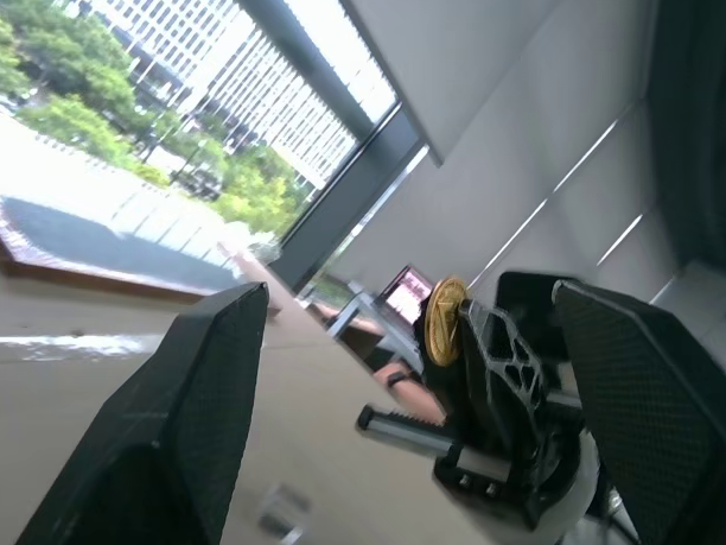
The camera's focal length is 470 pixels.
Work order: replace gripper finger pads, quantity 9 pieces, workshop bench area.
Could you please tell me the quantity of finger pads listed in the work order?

9 pieces

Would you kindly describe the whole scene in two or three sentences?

The view is tilted and a little blurry, with dark gripper fingers in the foreground and a pale tabletop below them. On the right, another black gripper holds a round gold disc, and behind it are a person's arm with a dark wristband and a lit screen. Through the window there are green trees and a large pale building with many windows, while pale shades cover other parts of the glass.

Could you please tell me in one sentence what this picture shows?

A tilted view from a gripper camera shows a table by a large window, with another robotic gripper holding a round gold coin-like disc.

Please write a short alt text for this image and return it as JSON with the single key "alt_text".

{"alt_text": "Tilted gripper-camera view of a black robotic gripper holding a gold coin-like disc above a table near a window"}

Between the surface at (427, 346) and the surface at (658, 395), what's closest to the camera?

surface at (658, 395)

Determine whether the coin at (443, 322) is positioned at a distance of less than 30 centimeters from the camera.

yes

